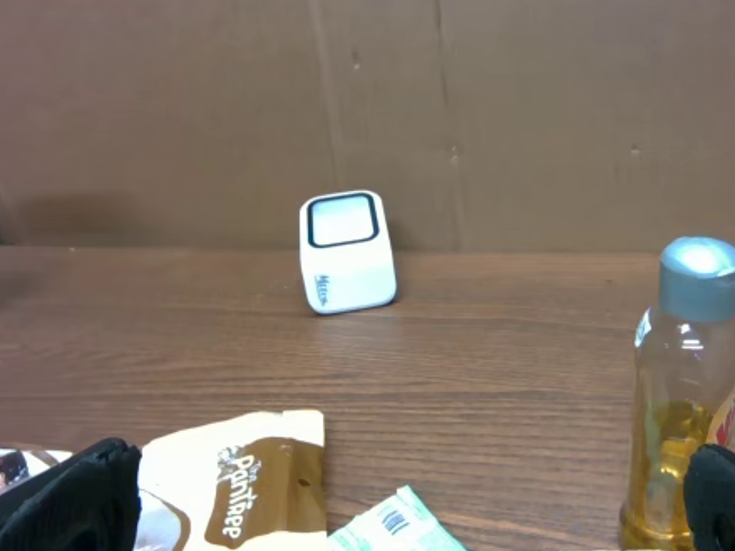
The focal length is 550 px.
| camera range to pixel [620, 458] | 0.32m |
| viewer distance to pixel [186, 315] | 0.60m |
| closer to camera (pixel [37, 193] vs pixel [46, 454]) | pixel [46, 454] |
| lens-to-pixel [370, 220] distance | 0.56m |
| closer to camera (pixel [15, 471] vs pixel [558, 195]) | pixel [15, 471] |
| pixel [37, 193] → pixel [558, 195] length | 0.79m |
